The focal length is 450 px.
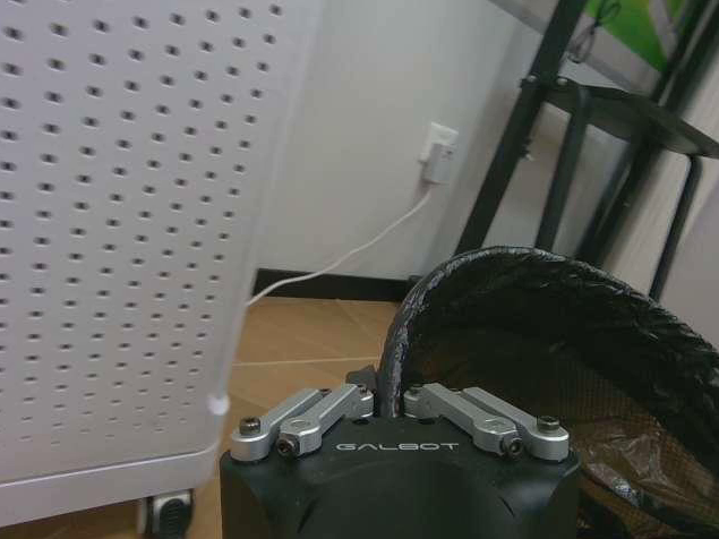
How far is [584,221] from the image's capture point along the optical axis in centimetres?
144.5

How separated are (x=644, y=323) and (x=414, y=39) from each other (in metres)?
0.766

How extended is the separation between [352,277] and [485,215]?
33.3 centimetres

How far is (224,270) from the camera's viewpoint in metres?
0.322

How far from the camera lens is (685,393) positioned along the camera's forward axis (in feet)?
0.865

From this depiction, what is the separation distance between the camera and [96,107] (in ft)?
0.789

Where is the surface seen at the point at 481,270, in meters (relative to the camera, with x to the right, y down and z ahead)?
(0.075, 0.001, 0.275)

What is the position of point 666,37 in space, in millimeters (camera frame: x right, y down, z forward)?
(859, -649, 1253)

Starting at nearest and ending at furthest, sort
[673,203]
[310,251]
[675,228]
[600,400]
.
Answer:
[600,400] < [310,251] < [675,228] < [673,203]

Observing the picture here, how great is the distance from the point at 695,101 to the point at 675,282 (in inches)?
24.87

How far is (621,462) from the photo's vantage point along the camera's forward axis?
0.269m

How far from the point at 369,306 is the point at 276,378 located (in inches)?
16.37

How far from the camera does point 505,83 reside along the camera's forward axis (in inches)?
40.58

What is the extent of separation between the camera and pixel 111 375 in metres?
0.311

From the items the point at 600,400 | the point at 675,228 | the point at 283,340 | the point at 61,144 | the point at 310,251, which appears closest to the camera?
the point at 61,144

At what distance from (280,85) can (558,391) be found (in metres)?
0.272

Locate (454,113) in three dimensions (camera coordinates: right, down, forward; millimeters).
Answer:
(211, -345, 995)

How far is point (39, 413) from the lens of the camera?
0.295 m

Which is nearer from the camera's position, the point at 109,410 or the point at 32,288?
the point at 32,288

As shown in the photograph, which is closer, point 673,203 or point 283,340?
point 283,340

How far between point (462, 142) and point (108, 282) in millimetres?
909

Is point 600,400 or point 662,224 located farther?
point 662,224

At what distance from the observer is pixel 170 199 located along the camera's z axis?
0.281m
